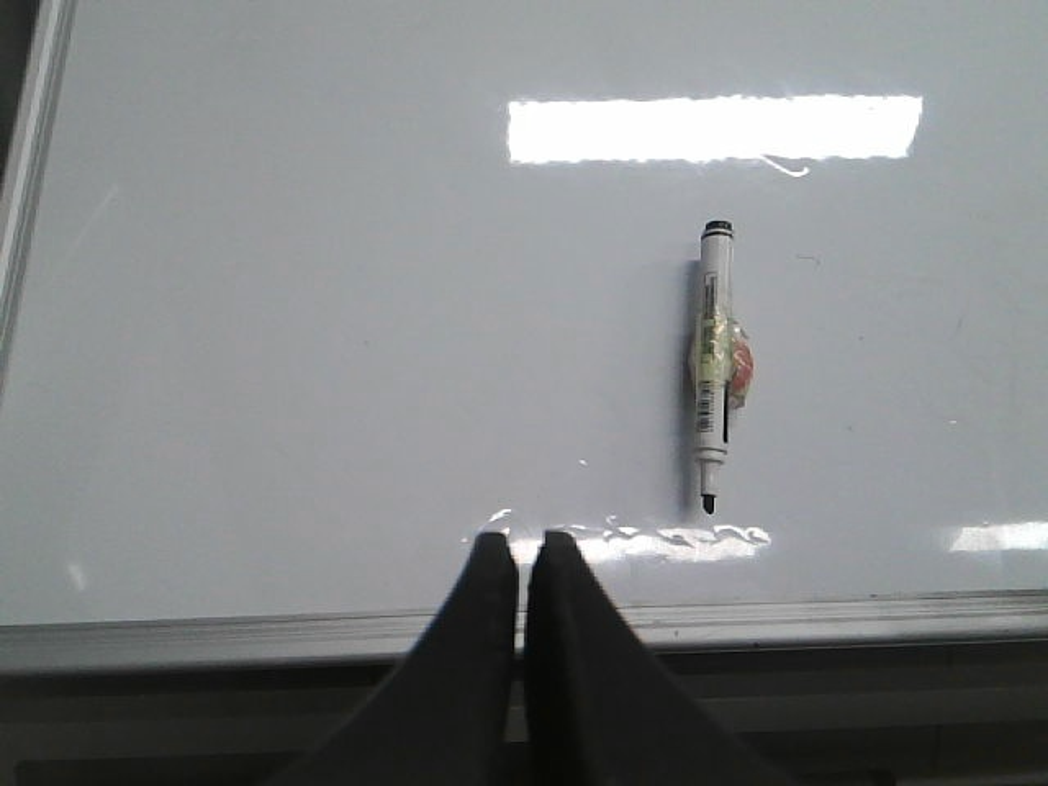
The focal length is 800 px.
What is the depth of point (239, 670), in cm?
32.8
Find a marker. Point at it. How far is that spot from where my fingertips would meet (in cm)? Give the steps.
Where the fingertips would meet: pixel (522, 589), depth ≈ 11.6 cm
Marker: pixel (711, 351), depth ≈ 36.1 cm
Forward = object depth - fingertip depth = 36.1 - 11.6 = 24.5 cm
Right of the fingertips ≈ 8.4 cm
Down from the fingertips ≈ -3.7 cm
Straight-line distance = sqrt(forward^2 + right^2 + down^2) = sqrt(24.5^2 + 8.4^2 + (-3.7)^2) = 26.2 cm
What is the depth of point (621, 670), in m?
0.079
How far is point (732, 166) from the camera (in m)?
0.421
